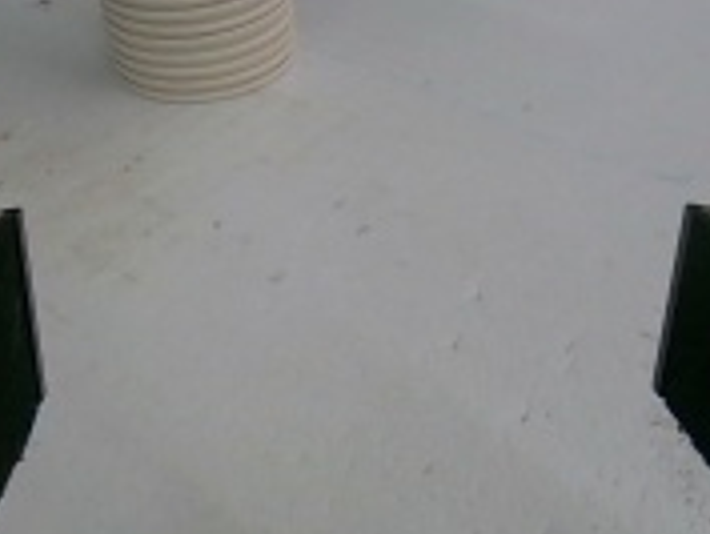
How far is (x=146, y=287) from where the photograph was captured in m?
0.245

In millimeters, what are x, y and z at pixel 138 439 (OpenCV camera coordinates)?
(-52, 41, 203)

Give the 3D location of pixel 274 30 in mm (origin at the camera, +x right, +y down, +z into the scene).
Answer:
(-30, -87, 324)

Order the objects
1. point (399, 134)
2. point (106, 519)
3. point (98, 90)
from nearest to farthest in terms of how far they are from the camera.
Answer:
point (106, 519)
point (399, 134)
point (98, 90)

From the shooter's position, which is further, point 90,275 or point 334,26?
point 334,26

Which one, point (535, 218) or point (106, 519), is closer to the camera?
point (106, 519)

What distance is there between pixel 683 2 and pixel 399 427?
0.250m

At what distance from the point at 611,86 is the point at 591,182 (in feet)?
0.195

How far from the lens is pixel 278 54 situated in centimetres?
32.9

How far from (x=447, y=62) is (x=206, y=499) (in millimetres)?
207

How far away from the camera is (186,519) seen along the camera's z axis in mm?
187

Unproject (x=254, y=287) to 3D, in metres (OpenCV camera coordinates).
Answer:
(-0.029, 0.006, 0.244)

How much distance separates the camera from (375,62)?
340 mm

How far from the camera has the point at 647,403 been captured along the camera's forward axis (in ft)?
0.692

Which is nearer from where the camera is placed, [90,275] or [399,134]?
[90,275]

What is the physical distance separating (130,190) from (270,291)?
0.230 ft

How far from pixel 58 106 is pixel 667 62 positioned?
226 millimetres

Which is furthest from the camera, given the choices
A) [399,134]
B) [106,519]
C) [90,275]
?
[399,134]

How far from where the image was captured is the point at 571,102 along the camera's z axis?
314 mm

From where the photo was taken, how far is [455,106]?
313 millimetres

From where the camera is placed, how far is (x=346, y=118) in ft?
1.014

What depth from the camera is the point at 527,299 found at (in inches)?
9.38

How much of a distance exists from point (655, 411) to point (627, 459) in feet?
0.054
